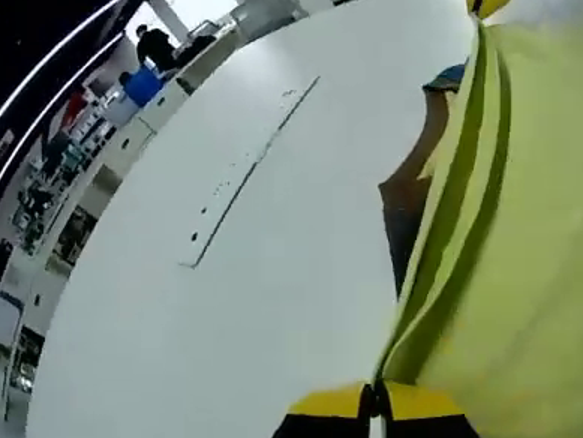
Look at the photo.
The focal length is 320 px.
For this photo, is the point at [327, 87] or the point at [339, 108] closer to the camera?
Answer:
The point at [339, 108]
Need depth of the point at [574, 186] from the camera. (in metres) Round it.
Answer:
0.12 m
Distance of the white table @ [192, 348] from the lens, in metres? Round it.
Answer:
0.23 m
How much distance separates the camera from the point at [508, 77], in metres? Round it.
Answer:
0.19 m
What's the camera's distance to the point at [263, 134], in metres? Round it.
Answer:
0.37 m
